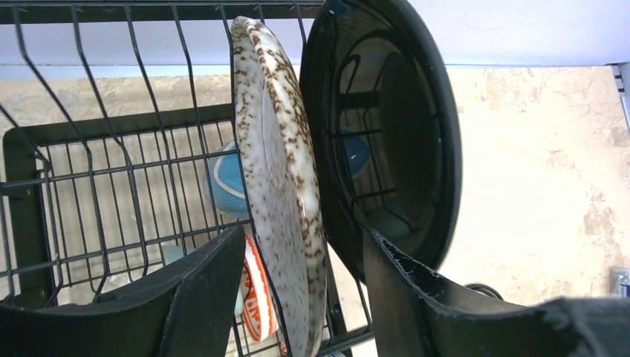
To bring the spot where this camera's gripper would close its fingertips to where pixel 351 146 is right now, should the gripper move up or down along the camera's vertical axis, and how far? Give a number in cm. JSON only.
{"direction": "up", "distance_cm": 4.2}

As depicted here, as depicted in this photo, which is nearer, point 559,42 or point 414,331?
point 414,331

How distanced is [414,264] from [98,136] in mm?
375

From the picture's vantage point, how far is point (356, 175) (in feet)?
0.553

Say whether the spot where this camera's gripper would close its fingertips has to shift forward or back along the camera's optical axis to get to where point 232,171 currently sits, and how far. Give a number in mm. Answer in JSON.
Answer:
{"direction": "forward", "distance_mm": 135}

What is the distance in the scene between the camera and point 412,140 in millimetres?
124

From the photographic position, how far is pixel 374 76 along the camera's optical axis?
13.6 centimetres

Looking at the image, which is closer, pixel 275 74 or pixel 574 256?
pixel 275 74

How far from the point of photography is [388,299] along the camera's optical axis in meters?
0.093

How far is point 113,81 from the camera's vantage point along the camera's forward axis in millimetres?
389

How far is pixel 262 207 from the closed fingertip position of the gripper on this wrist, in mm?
66

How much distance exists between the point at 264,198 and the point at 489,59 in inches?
20.64

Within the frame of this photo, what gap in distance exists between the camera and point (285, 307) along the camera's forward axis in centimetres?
17.2

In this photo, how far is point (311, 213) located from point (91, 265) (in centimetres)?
34.5

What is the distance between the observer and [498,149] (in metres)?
0.537

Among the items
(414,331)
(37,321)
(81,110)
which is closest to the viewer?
(37,321)

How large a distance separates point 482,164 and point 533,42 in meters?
0.212

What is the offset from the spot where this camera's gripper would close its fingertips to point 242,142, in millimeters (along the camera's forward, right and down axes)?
(64, -43, -49)

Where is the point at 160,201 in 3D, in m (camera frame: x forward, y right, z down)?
(0.378, -0.187, 0.026)

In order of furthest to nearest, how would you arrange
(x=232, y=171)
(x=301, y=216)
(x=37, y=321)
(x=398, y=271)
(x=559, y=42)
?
(x=559, y=42), (x=232, y=171), (x=301, y=216), (x=398, y=271), (x=37, y=321)

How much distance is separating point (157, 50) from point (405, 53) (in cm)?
36.4

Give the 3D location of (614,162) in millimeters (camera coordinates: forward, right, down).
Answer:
(613, 571, -34)

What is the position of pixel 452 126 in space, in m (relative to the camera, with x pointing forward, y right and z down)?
(0.101, 0.042, -0.017)

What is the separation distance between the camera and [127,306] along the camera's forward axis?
62mm

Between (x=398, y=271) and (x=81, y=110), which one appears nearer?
(x=398, y=271)

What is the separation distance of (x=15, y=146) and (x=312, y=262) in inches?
13.94

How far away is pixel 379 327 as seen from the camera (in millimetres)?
106
